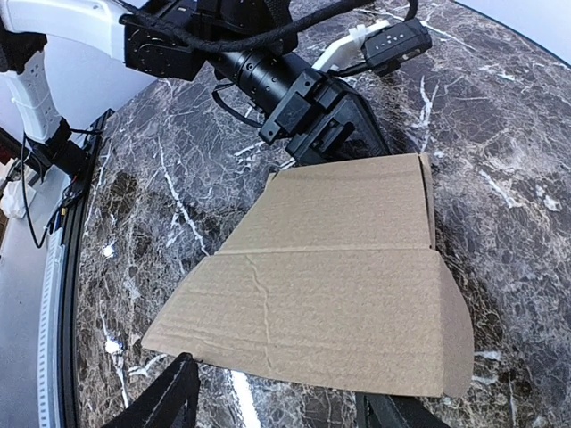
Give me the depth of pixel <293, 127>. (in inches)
8.2in
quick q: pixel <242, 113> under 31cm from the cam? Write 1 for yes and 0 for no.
0
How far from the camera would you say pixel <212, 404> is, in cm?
21.8cm
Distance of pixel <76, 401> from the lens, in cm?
27.7cm
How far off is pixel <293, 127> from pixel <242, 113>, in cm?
20.9cm
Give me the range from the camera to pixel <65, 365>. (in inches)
12.4in
